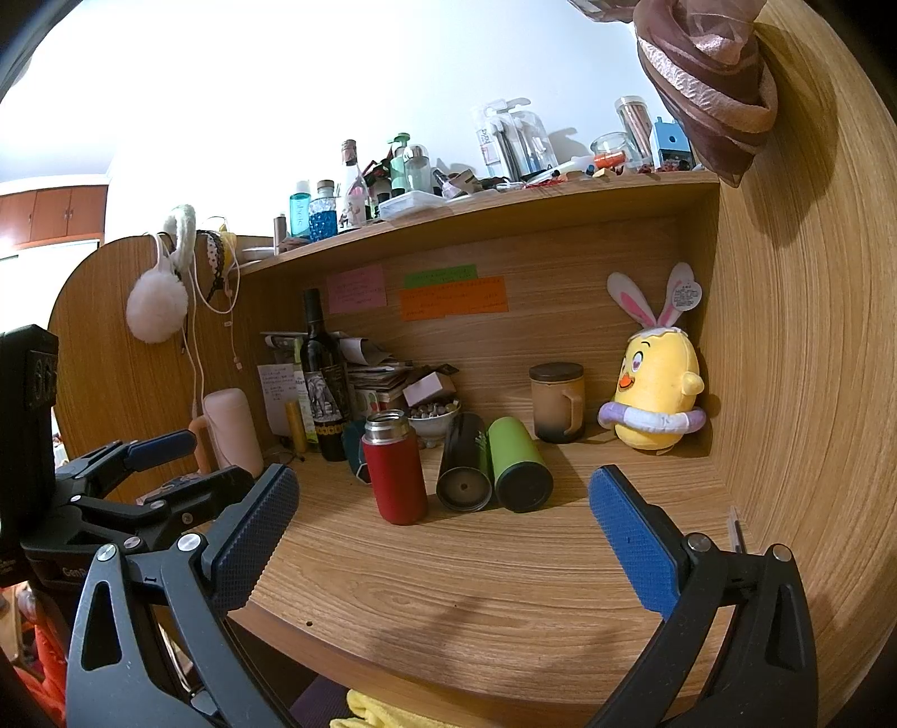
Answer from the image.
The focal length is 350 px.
If the tan mug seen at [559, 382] were picked up and set down at the red flask, it would have traveled across the image to the left.
The depth of the wine bottle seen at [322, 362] relative to the red flask, from the camera's perspective: farther.
The side of the image the tan mug must move toward to reach the wine bottle is the left.
